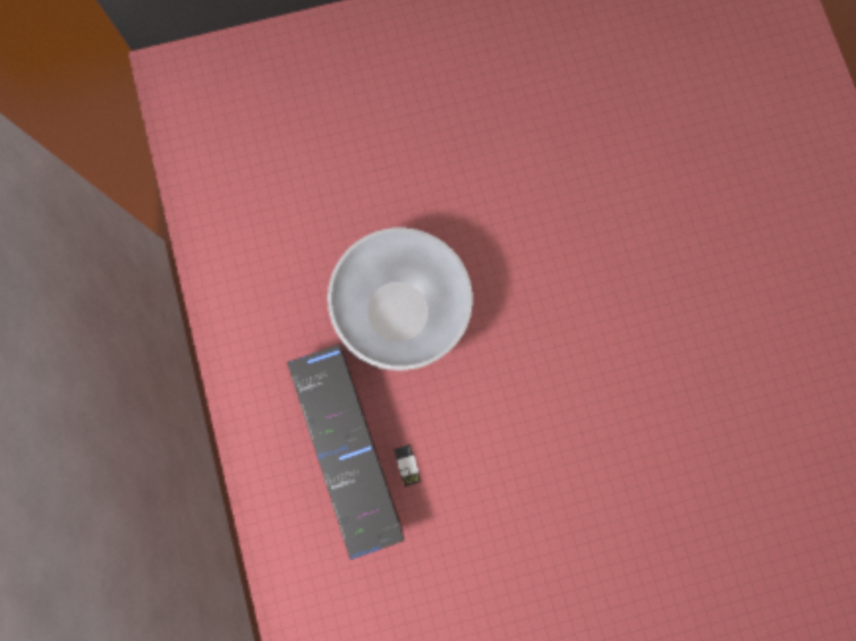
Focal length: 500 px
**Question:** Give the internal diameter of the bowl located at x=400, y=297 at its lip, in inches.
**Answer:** 6.3in

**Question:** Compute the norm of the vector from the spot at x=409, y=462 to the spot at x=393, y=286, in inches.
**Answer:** 9.1in

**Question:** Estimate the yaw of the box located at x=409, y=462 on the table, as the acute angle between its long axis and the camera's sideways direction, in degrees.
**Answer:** 73°

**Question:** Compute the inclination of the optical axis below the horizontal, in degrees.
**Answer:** 79°

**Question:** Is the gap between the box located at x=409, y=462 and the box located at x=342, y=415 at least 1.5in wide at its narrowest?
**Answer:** no

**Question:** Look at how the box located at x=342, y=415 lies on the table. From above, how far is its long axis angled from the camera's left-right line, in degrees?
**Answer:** 70°

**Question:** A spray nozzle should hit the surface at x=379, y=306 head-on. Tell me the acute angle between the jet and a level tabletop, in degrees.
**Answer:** 89°

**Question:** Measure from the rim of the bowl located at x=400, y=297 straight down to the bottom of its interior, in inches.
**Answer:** 3.3in

